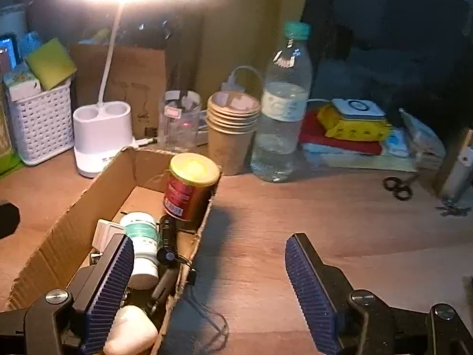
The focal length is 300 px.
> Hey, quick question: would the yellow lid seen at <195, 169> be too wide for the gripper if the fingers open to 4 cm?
Yes.
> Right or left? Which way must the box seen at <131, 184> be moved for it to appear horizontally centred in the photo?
Right.
